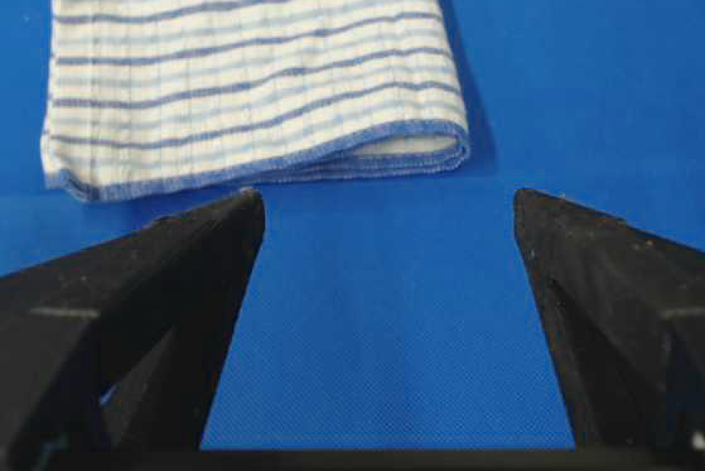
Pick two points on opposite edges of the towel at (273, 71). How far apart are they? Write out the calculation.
True span ≈ 18.3 cm
Edge pixels: (46, 90), (454, 57)
Span in pixels = √((454 - 46)² + (90 - 57)²) = 409 px
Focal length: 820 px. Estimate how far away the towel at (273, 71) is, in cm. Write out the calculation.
Distance = focal length × true span / span in pixels = 820 × 18.3 / 409 = 36.7 cm
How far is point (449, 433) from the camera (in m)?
0.282
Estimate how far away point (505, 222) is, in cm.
33.7
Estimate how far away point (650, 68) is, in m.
0.395
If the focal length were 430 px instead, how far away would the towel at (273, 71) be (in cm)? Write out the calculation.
Distance = focal length × true span / span in pixels = 430 × 18.3 / 409 = 19.2 cm
